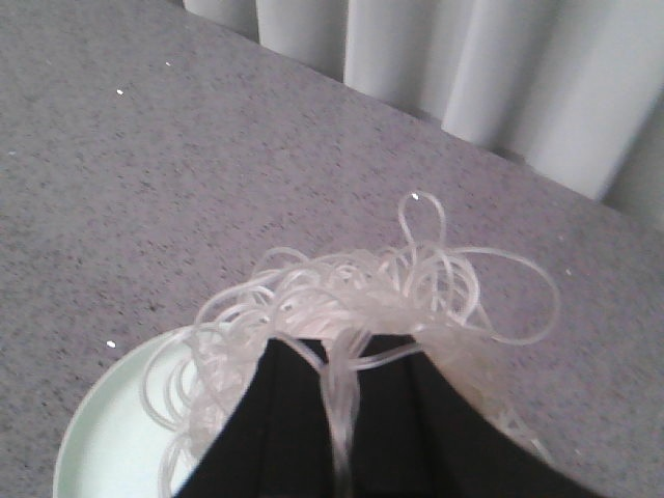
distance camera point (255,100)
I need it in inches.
Approximately 22.5 inches.
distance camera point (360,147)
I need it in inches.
Approximately 20.9 inches.
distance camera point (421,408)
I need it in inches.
Approximately 3.4 inches.
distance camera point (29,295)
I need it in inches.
Approximately 16.2 inches.
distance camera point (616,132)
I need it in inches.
Approximately 17.4 inches.
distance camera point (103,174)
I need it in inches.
Approximately 19.5 inches.
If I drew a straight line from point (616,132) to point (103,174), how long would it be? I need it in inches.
Approximately 18.4 inches.
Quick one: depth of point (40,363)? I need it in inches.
Approximately 14.8 inches.
